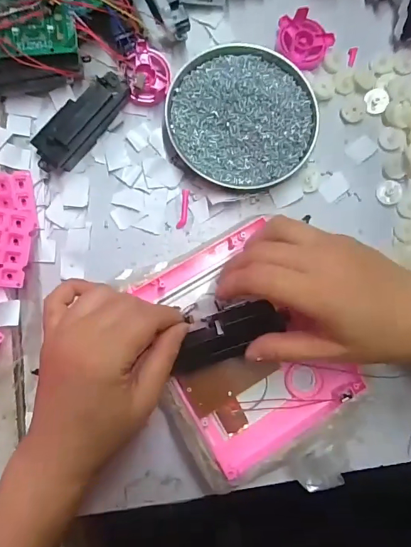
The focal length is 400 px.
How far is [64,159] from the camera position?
0.342 meters

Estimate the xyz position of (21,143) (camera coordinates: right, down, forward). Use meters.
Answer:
(-0.166, -0.117, 0.360)

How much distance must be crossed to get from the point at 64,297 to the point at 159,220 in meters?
0.119

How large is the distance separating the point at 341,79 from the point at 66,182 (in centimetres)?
28.3

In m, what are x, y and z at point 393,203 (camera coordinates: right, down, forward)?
(0.178, -0.067, 0.380)

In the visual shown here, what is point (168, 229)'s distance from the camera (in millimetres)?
365

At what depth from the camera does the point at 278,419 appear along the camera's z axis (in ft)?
1.071

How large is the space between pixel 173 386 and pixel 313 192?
21.9 cm

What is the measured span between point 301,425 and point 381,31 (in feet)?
1.285

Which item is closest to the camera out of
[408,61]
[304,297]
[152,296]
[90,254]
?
[304,297]

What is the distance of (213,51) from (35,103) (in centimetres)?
17.2

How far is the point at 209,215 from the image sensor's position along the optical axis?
370mm

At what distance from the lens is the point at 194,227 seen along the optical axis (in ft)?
1.208

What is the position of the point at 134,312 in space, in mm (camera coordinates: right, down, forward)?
(-44, 24, 251)

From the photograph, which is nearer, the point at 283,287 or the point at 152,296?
the point at 283,287

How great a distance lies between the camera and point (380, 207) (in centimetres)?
38.2

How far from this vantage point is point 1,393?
32.4 cm

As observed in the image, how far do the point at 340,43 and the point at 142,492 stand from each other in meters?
0.462

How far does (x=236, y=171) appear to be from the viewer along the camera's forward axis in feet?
1.190

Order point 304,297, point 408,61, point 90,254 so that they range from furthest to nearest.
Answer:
point 408,61, point 90,254, point 304,297

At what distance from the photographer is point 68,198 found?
35.8 cm

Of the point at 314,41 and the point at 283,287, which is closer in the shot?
the point at 283,287
